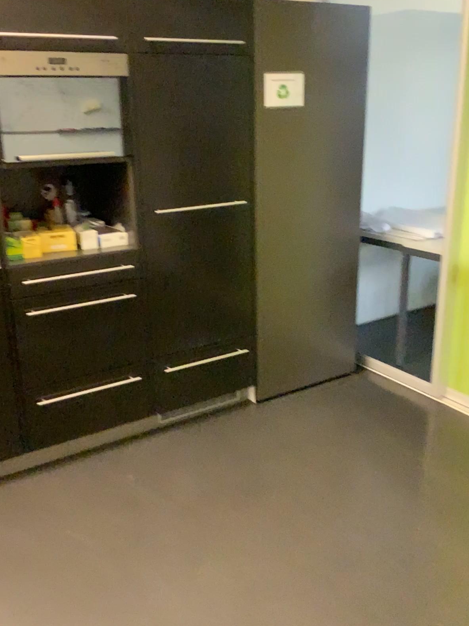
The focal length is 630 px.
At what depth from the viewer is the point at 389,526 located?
7.53 feet

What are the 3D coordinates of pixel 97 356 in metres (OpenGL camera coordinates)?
(-0.58, -0.19, -2.68)

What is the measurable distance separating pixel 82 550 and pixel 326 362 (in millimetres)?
1716

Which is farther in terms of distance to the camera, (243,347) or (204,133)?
(243,347)

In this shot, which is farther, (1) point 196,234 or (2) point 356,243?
(2) point 356,243

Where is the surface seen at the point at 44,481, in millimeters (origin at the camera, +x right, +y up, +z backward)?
(-782, -692, -2599)

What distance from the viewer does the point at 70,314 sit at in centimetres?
256

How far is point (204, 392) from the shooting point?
3.06 meters

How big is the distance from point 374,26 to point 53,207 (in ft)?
7.63

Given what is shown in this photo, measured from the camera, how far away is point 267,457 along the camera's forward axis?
9.02ft

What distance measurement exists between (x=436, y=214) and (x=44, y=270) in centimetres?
272

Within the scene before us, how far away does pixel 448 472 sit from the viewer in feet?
8.60

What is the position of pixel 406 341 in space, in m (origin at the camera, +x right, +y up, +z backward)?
(1.20, -0.20, -4.39)

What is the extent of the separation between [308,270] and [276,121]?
0.77 meters

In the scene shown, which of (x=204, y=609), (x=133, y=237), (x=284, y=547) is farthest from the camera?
(x=133, y=237)

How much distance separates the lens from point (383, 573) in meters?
2.07

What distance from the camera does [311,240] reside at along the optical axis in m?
3.16

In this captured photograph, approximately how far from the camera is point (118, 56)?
7.81 feet

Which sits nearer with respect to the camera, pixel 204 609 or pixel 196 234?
pixel 204 609

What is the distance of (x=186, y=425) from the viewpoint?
119 inches

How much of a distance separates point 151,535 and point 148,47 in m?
1.84

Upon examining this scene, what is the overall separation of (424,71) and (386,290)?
1479 mm

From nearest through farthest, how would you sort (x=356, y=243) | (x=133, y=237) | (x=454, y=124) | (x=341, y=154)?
1. (x=133, y=237)
2. (x=454, y=124)
3. (x=341, y=154)
4. (x=356, y=243)
